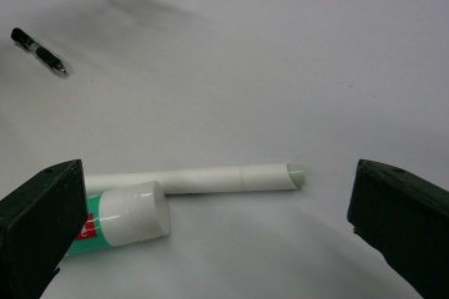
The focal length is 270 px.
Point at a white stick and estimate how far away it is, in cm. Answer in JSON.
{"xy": [196, 180], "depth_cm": 14.0}
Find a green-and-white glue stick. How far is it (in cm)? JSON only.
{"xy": [120, 218], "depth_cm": 11.6}
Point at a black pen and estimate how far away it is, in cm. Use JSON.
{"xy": [40, 52], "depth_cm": 25.6}
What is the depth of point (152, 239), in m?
0.131
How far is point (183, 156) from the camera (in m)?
0.158
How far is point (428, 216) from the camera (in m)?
0.061
